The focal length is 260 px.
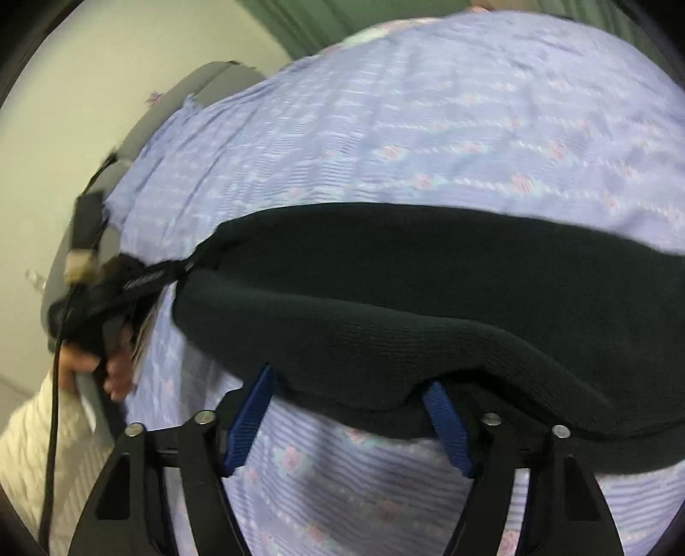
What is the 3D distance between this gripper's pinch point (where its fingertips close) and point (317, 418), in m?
0.067

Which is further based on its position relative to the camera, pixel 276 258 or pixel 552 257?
pixel 276 258

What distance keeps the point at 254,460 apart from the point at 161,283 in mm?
160

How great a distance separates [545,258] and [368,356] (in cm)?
12.1

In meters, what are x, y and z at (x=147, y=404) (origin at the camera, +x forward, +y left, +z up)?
(0.343, 0.359, -0.202)

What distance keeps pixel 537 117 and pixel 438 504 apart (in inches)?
13.00

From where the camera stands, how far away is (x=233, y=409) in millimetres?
75

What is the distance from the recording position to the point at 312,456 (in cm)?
15.7

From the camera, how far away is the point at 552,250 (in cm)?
12.2

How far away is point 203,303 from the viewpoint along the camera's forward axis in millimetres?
161

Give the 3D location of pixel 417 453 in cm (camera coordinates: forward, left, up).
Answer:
(12.6, -4.1, -9.2)

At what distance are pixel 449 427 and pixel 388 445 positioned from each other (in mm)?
78

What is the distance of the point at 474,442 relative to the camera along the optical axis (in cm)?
6.0

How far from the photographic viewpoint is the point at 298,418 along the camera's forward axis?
0.175m

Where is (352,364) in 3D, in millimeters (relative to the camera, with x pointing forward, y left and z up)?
(104, -3, -29)

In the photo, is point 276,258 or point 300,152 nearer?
point 276,258

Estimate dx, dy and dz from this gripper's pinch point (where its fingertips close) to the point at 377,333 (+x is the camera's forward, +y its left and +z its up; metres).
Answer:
(-0.029, -0.011, 0.021)

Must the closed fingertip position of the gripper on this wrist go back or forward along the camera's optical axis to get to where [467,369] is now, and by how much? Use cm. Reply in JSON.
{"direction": "back", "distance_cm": 4.2}

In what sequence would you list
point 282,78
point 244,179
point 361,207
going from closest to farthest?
point 361,207 → point 244,179 → point 282,78

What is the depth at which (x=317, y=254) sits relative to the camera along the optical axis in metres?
0.182

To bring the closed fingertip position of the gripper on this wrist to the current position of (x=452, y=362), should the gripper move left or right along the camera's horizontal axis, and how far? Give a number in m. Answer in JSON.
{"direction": "right", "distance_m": 0.038}

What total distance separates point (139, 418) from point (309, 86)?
874 millimetres

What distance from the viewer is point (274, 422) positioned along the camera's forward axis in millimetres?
183

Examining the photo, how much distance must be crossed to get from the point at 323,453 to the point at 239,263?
6.25 inches

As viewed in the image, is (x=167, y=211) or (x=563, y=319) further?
(x=167, y=211)

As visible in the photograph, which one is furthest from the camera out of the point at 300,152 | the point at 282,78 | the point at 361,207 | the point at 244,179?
the point at 282,78

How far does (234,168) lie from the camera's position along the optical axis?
0.465 meters
